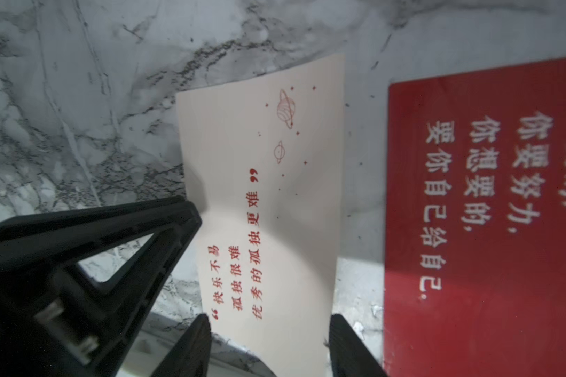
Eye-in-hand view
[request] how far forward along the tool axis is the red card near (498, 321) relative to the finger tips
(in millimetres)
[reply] 6 mm.
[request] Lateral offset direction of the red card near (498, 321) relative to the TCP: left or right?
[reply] Right.
